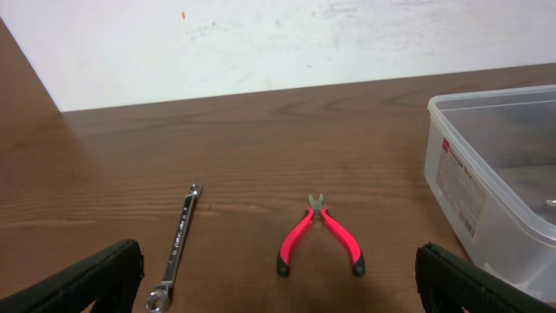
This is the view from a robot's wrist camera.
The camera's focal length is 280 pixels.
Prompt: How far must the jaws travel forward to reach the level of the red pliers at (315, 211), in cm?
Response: 18.1

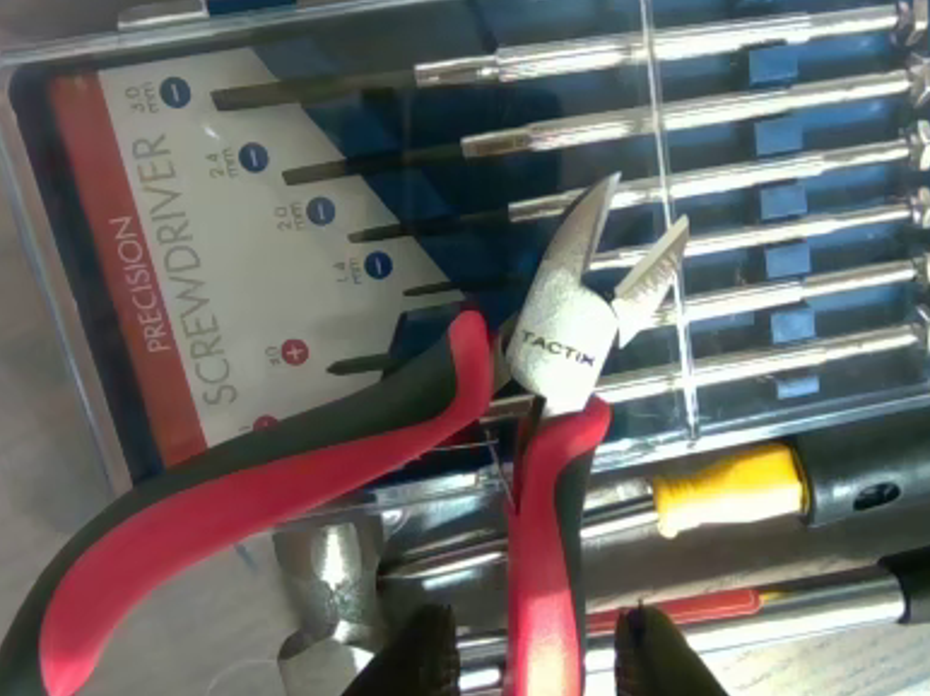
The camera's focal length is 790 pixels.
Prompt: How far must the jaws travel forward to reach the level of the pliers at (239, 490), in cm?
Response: 1.1

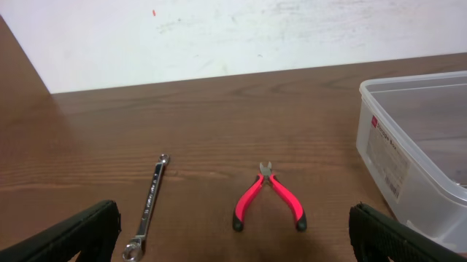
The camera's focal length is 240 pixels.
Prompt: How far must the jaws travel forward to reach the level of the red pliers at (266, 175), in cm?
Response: 18.2

